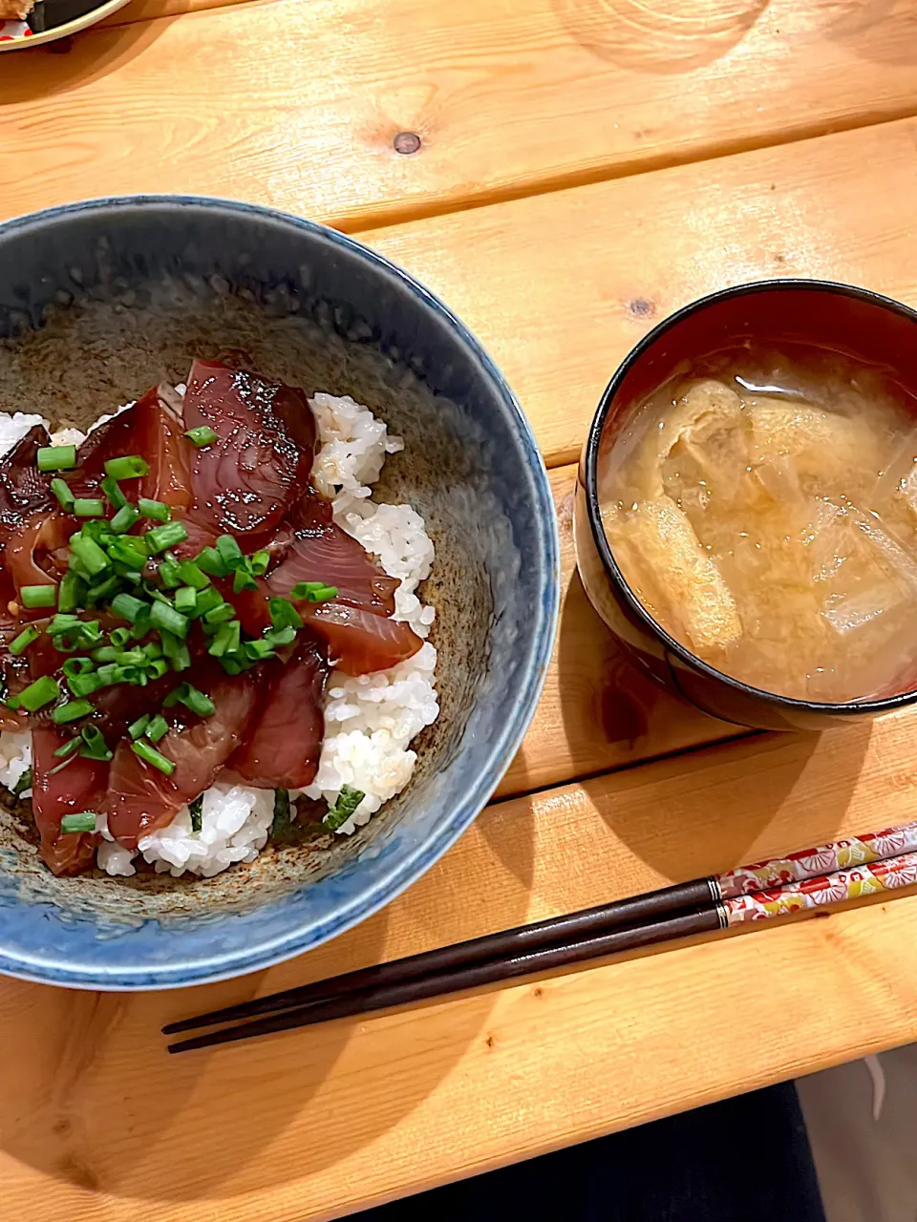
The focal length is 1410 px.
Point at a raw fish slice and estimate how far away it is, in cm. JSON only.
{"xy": [241, 451], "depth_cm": 34.6}
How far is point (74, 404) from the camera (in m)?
0.374
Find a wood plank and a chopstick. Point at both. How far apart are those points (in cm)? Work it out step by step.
Wood plank: pixel (597, 692), depth ~ 37.4 cm
Chopstick: pixel (462, 977), depth ~ 35.0 cm
Difference across the image ~ 7.8 cm
Depth difference = 37.4 - 35.0 = 2.4 cm
Total distance = sqrt(difference across the image**2 + depth difference**2) = sqrt(7.8**2 + 2.4**2) = 8.2 cm
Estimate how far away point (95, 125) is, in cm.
42.2
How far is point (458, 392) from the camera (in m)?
0.333
